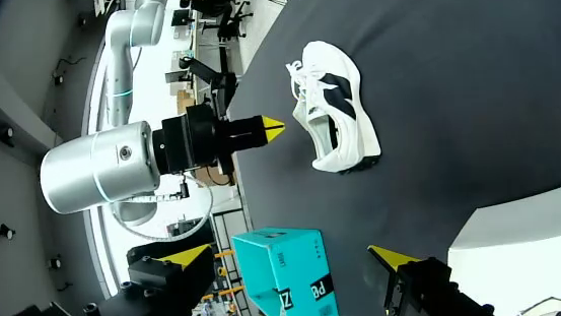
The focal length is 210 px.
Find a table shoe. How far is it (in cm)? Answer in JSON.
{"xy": [335, 107], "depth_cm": 34.3}
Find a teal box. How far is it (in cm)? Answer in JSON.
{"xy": [287, 279], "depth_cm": 47.4}
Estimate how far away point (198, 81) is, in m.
2.962
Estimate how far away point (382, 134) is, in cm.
35.5
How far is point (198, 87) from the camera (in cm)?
295.0
